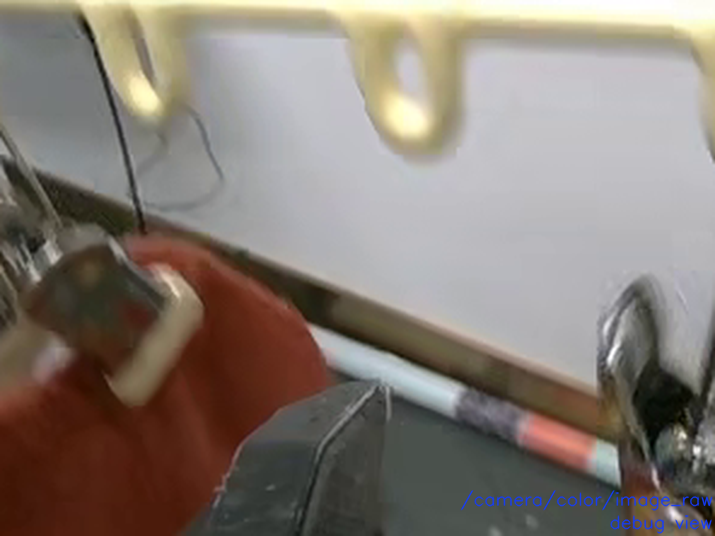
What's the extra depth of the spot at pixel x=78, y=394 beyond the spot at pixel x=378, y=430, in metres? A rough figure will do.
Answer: By about 0.06 metres.
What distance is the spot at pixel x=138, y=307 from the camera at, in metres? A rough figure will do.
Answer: Depth: 0.15 metres.
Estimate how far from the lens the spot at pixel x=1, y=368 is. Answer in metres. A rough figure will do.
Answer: Depth: 0.16 metres.
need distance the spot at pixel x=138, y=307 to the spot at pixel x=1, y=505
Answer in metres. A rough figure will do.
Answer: I'd say 0.04 metres.
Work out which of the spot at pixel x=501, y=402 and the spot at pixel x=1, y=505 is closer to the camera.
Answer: The spot at pixel x=1, y=505 is closest.
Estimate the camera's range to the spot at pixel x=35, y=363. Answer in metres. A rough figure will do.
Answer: It's 0.16 metres away.
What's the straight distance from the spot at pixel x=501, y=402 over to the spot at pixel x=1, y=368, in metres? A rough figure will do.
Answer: approx 1.11 metres
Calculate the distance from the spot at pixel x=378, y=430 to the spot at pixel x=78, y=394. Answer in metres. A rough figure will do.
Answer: It comes to 0.07 metres.
